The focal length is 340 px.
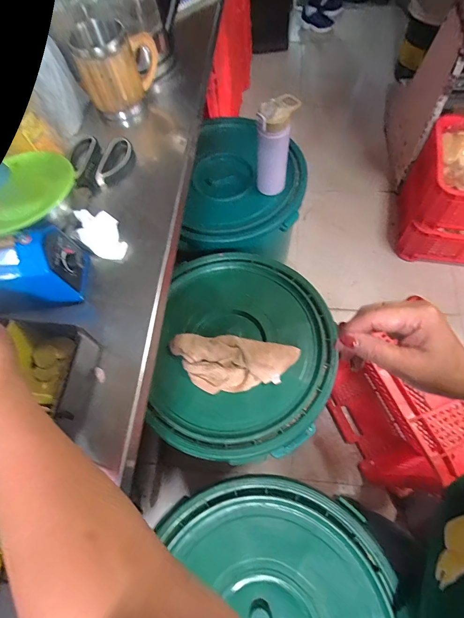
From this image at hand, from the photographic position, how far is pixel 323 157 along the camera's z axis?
143.9cm

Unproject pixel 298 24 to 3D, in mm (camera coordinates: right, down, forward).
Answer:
(390, -1676, 1979)

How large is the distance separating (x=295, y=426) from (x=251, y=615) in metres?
0.294

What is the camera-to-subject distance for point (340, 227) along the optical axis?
1.422 meters

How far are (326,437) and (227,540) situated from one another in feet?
1.967

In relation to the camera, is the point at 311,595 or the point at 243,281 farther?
the point at 243,281

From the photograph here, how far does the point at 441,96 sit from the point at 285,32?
132.3 centimetres

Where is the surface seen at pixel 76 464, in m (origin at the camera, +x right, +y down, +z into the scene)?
(-0.113, 0.113, 0.245)

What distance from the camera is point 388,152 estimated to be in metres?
1.441

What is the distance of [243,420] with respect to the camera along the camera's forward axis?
0.637m

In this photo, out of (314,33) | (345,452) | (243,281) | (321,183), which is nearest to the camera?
(243,281)

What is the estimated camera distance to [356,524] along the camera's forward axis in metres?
0.550

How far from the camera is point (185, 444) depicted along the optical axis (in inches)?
24.51

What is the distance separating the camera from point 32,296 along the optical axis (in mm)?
391

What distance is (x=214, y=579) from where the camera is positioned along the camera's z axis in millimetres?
550

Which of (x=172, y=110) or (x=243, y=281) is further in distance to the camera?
(x=243, y=281)

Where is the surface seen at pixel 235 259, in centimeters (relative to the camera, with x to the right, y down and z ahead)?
(0.7, -11.7, 78.7)

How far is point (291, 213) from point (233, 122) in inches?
13.01

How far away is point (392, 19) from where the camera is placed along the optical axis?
185.0 centimetres

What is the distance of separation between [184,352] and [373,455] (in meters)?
0.749

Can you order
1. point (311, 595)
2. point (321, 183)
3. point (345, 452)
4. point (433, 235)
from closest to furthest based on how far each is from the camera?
1. point (311, 595)
2. point (345, 452)
3. point (433, 235)
4. point (321, 183)

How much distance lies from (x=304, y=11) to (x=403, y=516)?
8.156 feet

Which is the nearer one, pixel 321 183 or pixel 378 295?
pixel 378 295
